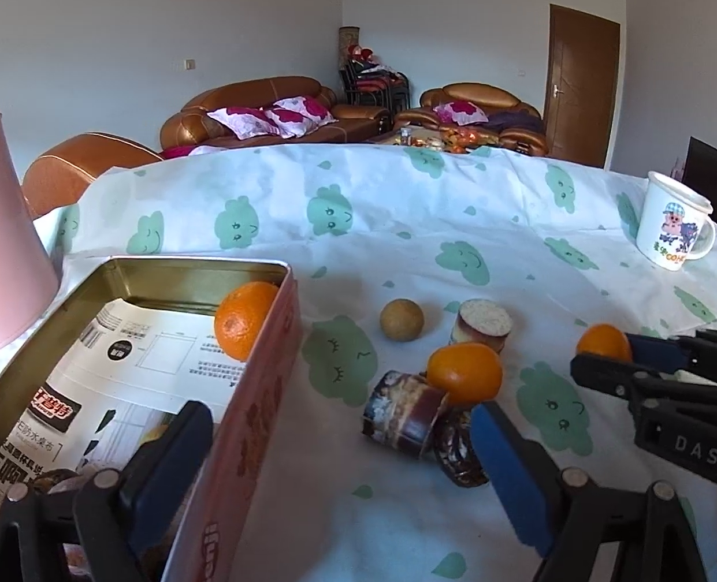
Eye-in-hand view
> Depth to point x=301, y=332, please. Answer in a sentence.
The distance from the camera to point x=301, y=332 is 21.4 cm.
> Can you estimate how far point x=443, y=571 is from point x=447, y=403? Answer in a sentence.
A straight line from point x=447, y=403 to point x=443, y=571 would be 7.5 cm long.
> Depth of point x=253, y=18 from the viewer? Answer in a sentence.
The depth of point x=253, y=18 is 251.2 cm.
> Say the depth of point x=100, y=88. Answer in a sentence.
The depth of point x=100, y=88 is 158.6 cm.
> Is point x=447, y=403 nearer to the point the photo was taken from than point x=573, y=324?
Yes.
> closest to cam between point x=443, y=571 and point x=441, y=389? Answer in a sentence.
When point x=443, y=571 and point x=441, y=389 are compared by distance to the camera, the closer is point x=443, y=571.
